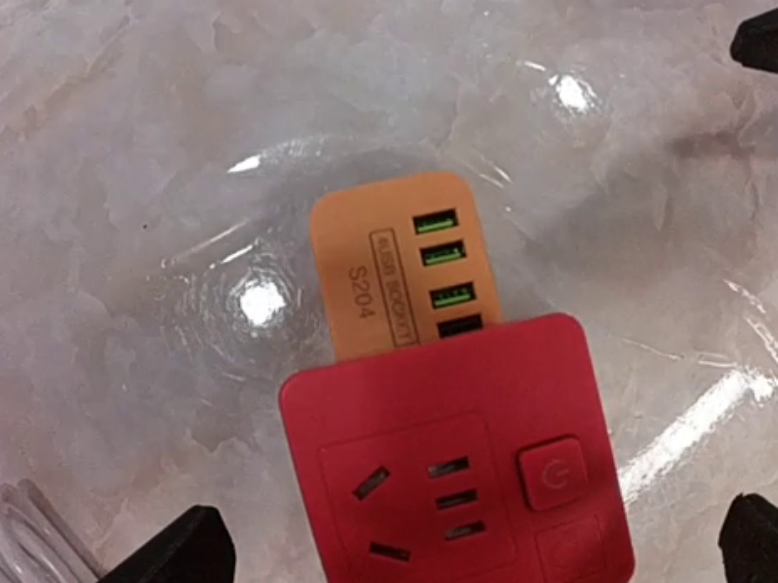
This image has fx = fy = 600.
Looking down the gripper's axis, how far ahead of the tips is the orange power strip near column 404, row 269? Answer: 8.5 centimeters.
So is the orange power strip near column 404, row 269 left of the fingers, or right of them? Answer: Left.
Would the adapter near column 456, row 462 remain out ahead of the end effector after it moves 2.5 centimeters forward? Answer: No.
